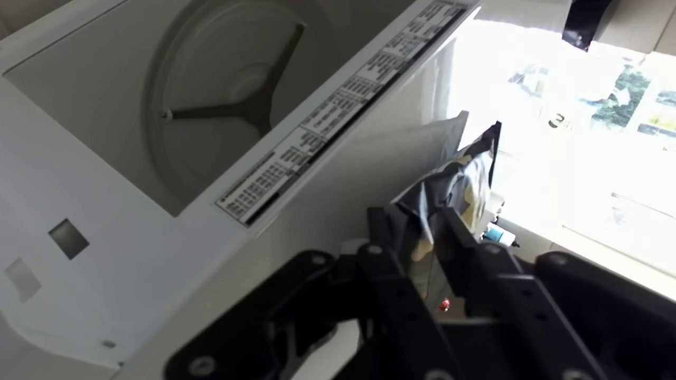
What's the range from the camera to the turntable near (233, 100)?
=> 425 mm
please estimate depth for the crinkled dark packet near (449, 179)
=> 186 mm
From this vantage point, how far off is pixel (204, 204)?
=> 160 mm
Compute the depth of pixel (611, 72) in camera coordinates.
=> 1540 mm
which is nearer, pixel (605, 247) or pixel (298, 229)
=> pixel (298, 229)
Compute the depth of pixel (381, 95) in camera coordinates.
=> 179 mm
